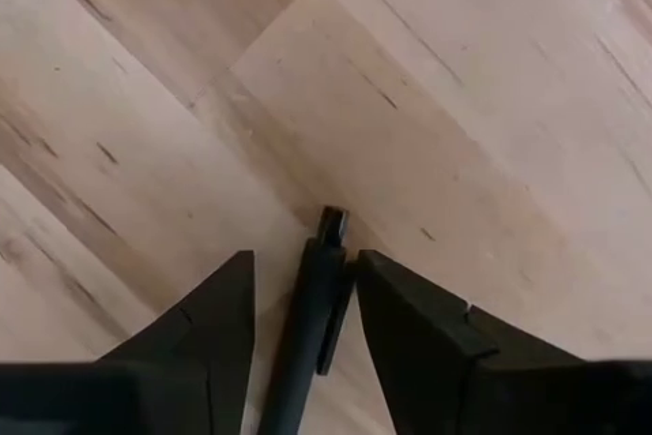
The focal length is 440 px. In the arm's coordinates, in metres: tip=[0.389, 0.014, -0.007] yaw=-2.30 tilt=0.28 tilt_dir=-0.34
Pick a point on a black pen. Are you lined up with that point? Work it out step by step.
Black pen: at (304, 333)
Going straight down, the gripper lands at: (314, 266)
Error right in the picture ≈ -0.002 m
Error up in the picture ≈ -0.015 m
Picture right, in the arm's axes = (cos(yaw), sin(yaw)) = (cos(-2.30), sin(-2.30)) = (-0.666, -0.746)
Picture up, in the arm's axes = (-sin(yaw), cos(yaw)) = (0.746, -0.666)
Move = error right × picture right + error up × picture up = -0.002 × (-0.666, -0.746) + (-0.015) × (0.746, -0.666) = (-0.010, 0.011) m
Goal = tip + move = (0.389, 0.014) + (-0.010, 0.011) = (0.379, 0.025) m
Distance to move = √((-0.010)² + 0.011²) = 0.015 m
Lined up (within 0.02 m)? 0.015 < 0.02, so yes
